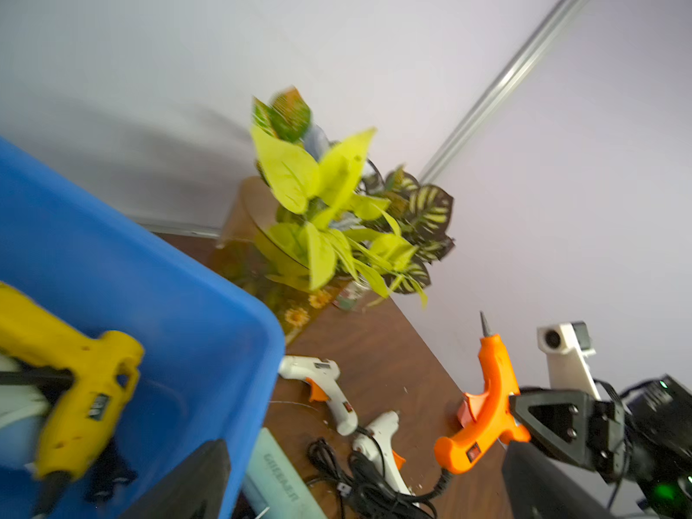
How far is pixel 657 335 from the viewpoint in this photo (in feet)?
1.710

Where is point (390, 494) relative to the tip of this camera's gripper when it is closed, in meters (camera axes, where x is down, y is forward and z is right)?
(0.185, 0.210, 0.044)

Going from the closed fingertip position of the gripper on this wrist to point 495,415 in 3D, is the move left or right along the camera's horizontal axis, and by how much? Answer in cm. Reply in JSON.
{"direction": "right", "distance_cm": 13.7}

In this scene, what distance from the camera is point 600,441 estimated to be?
24.7 cm

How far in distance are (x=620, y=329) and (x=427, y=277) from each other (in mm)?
518

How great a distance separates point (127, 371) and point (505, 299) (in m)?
0.713

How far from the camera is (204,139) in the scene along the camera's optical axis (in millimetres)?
413

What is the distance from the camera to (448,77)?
60.2 cm

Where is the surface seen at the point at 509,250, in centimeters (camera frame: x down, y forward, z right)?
(-1.8, 67.9, 39.2)

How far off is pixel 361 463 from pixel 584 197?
657 millimetres

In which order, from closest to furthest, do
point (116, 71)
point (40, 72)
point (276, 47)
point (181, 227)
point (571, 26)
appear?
point (40, 72), point (116, 71), point (276, 47), point (181, 227), point (571, 26)

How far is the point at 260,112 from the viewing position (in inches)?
9.35

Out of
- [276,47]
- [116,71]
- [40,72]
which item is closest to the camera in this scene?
[40,72]

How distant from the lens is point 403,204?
35.2 cm

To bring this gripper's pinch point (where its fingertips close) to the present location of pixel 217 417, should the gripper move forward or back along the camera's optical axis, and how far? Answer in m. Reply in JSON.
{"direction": "forward", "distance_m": 0.125}

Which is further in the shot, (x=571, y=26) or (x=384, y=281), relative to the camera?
(x=571, y=26)

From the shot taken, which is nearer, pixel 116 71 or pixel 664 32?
pixel 116 71

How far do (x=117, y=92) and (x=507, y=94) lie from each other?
0.745m

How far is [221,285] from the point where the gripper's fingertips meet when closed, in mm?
196

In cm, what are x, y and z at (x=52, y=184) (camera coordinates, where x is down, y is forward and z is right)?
(-4.9, 22.1, -20.6)

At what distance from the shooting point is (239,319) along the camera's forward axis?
25.6 cm

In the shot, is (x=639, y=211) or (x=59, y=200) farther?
(x=639, y=211)

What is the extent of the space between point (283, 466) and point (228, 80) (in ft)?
1.320

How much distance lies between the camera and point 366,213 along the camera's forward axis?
30.1 cm

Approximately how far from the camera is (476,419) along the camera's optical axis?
269 millimetres

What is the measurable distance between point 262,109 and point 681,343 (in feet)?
2.577

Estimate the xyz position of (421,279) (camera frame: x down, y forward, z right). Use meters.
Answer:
(0.025, 0.345, 0.091)
